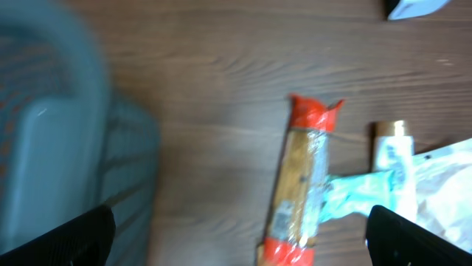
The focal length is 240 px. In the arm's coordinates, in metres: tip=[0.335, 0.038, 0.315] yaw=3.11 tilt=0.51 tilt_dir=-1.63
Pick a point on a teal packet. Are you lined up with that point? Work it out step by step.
Teal packet: at (355, 192)
Where the gripper would land: (232, 163)
Error right in the image ≈ 0.198 m
Error up in the image ≈ -0.042 m
Image right, in the arm's axes = (cos(yaw), sin(yaw)) = (cos(3.11), sin(3.11)) = (-1.000, 0.032)
Image up, in the arm's axes = (-sin(yaw), cos(yaw)) = (-0.032, -1.000)
Move = error right × image right + error up × image up = 0.198 × (-1.000, 0.032) + (-0.042) × (-0.032, -1.000) = (-0.197, 0.048) m
Goal = tip + move = (0.335, 0.038) + (-0.197, 0.048) = (0.138, 0.086) m
Distance to move = √((-0.197)² + 0.048²) = 0.203 m
Lined up (within 0.02 m)? 0.203 ≥ 0.02, so no
